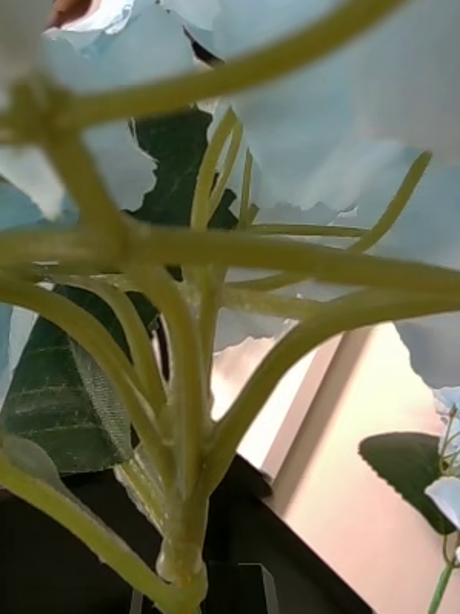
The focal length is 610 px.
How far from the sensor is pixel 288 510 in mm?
581

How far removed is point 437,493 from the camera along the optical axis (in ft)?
0.993

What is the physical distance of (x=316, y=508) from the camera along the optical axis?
55.1 centimetres

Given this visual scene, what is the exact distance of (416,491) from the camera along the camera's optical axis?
15.23 inches

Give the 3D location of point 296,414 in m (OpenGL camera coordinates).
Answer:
(0.061, -0.100, -0.575)

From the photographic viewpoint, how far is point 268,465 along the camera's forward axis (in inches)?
22.56

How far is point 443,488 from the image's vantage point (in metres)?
0.303

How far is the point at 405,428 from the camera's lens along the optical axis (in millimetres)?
498

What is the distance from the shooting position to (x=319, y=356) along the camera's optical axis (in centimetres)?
57.8

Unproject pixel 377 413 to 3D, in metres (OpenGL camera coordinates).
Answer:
(0.126, -0.091, -0.533)

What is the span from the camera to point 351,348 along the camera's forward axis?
0.594 m
